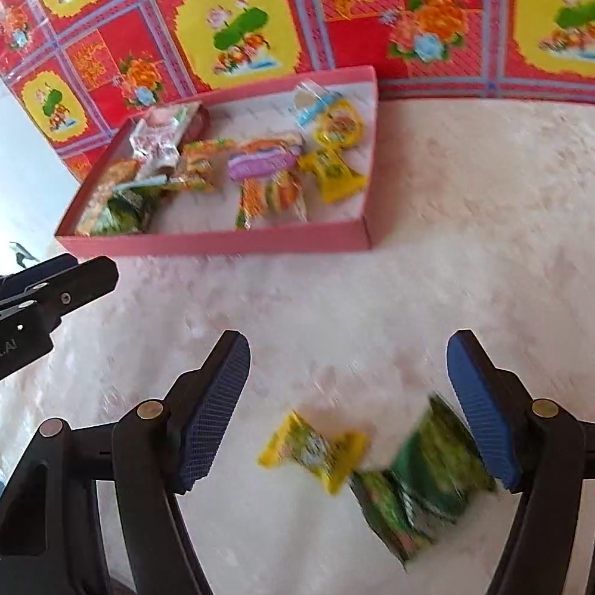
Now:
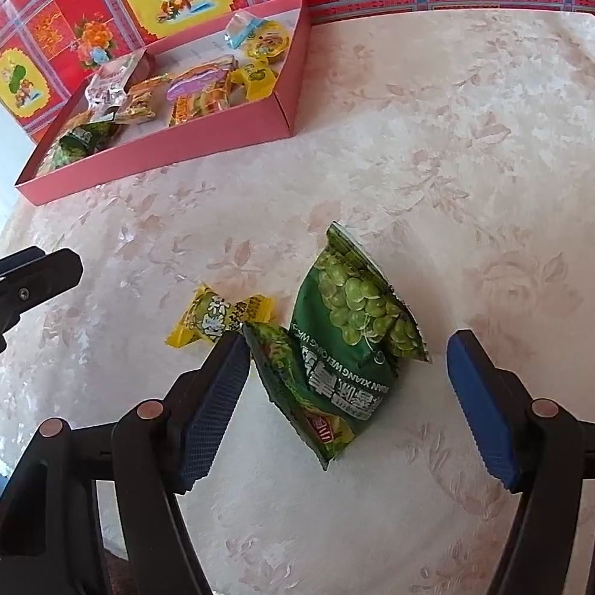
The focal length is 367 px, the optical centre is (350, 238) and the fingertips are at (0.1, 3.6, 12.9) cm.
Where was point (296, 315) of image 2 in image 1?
[397, 466]
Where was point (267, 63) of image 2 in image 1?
[341, 154]
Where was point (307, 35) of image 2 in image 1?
[377, 119]
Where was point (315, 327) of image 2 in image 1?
[414, 477]
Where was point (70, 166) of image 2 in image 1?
[121, 236]
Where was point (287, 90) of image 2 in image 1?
[369, 202]
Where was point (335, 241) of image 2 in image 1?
[437, 408]
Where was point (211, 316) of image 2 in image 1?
[312, 452]
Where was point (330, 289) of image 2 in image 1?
[429, 448]
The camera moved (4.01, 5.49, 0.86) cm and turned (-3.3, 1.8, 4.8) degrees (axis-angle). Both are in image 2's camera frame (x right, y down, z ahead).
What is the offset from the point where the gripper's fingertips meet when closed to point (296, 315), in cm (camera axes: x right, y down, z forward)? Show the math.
In image 1: (397, 466)
Lens distortion: too large to triangulate
Depth by eye ≈ 11.6 cm
Right of the camera = (x − centre x) × depth ÷ focal length = (296 − 350) × 11.6 ÷ 367 = -1.7 cm
Down from the camera = (y − centre y) × depth ÷ focal length = (315 − 238) × 11.6 ÷ 367 = 2.4 cm
From the fingertips = (right, down, depth) − fingertips = (-1.7, 2.4, 11.6) − (0.1, 3.6, 12.9) = (-1.8, -1.2, -1.3) cm
Would closing now pinch that exact spot? maybe
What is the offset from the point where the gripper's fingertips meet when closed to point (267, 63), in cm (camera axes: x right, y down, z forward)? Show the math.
In image 1: (341, 154)
Lens distortion: too large to triangulate
Depth by eye ≈ 24.6 cm
Right of the camera ≈ -6.1 cm
Down from the camera ≈ -13.1 cm
From the fingertips = (right, down, depth) − fingertips = (-6.1, -13.1, 24.6) − (0.1, 3.6, 12.9) = (-6.2, -16.7, 11.7) cm
Would closing now pinch that exact spot? no
